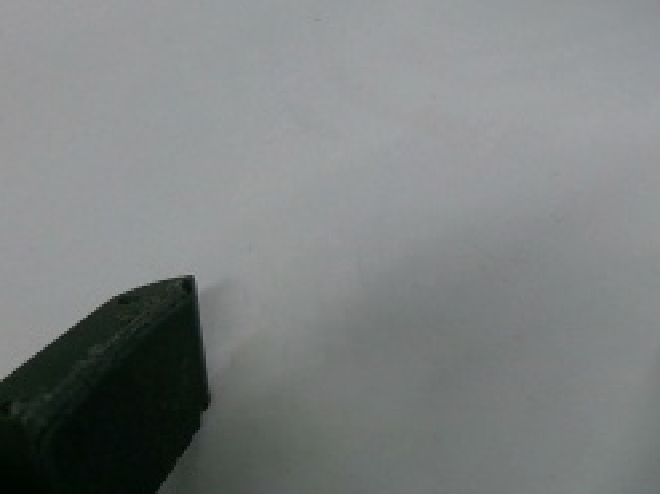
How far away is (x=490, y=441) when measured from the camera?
0.096 meters

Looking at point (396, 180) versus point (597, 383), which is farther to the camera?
point (396, 180)

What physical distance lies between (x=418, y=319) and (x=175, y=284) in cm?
4.4

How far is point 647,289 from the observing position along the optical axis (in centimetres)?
10.2

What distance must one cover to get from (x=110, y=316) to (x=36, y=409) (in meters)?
0.021

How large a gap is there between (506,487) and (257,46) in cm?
11.2

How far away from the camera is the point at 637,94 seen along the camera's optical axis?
122mm

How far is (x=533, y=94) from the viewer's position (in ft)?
0.414

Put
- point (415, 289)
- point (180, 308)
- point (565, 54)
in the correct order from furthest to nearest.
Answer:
point (565, 54), point (415, 289), point (180, 308)

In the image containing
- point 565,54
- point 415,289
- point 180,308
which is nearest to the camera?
point 180,308

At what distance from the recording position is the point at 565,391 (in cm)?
9.7

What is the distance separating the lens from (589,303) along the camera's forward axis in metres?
0.103

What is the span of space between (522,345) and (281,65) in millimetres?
85

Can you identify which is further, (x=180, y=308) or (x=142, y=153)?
(x=142, y=153)

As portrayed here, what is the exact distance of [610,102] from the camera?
0.401 feet

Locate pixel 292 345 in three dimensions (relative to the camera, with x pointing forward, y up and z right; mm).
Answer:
(109, -18, -6)

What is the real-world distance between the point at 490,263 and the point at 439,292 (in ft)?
0.038

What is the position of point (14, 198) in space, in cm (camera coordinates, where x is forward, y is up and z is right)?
(13.4, 1.0, -6.5)

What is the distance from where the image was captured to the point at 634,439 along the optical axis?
91mm

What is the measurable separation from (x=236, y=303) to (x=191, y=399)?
29 millimetres

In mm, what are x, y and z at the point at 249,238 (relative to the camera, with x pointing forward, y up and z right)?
(121, 2, -15)

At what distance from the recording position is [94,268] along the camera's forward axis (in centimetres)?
12.3

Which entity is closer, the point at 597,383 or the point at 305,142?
the point at 597,383
